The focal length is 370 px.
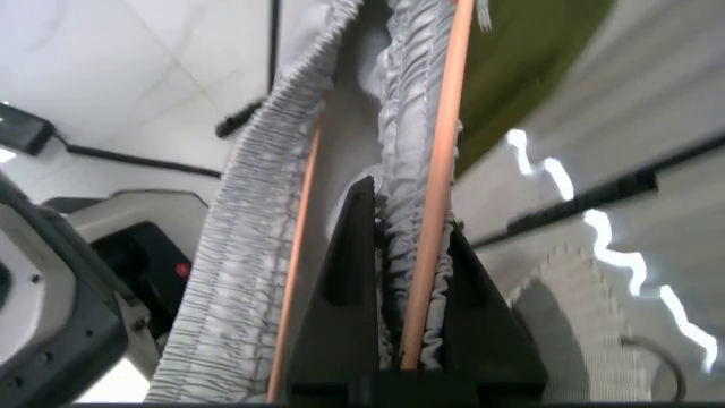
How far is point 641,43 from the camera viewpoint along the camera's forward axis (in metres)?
0.94

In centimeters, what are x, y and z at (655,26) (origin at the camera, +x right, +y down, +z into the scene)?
(73.1, -43.9, 89.4)

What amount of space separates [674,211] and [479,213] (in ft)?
1.98

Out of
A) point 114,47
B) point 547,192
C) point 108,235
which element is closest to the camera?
point 108,235

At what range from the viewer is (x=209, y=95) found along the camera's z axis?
114.6 centimetres

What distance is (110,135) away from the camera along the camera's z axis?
1.02 metres

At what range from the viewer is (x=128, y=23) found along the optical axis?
1140 millimetres

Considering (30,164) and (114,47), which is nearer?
(30,164)

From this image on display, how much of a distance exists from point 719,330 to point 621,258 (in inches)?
15.76

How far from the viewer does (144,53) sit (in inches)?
44.32

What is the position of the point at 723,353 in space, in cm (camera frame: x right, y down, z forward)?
(136.0, 56.4, 134.9)

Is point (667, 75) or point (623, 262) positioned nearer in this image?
point (667, 75)

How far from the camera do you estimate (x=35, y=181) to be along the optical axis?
3.050 feet

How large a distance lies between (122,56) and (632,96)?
150.5 centimetres

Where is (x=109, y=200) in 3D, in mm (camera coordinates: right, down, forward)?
(-535, -7, 762)

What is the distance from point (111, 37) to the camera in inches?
43.65

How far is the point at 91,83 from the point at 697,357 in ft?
7.41

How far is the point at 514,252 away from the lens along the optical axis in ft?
4.22

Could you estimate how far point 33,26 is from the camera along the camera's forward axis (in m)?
1.03

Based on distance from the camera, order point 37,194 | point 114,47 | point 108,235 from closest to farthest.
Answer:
point 108,235, point 37,194, point 114,47

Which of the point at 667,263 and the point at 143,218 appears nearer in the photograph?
the point at 143,218

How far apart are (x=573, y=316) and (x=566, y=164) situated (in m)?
0.69

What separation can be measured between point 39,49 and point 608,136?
5.695 ft
